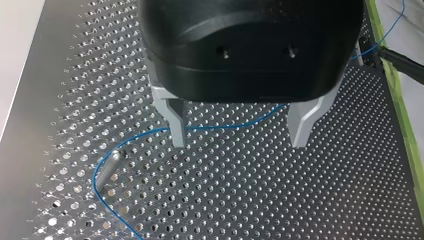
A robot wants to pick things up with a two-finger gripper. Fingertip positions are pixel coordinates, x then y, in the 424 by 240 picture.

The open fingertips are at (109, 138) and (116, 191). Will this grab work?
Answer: Yes

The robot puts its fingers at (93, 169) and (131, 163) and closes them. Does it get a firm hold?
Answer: Yes

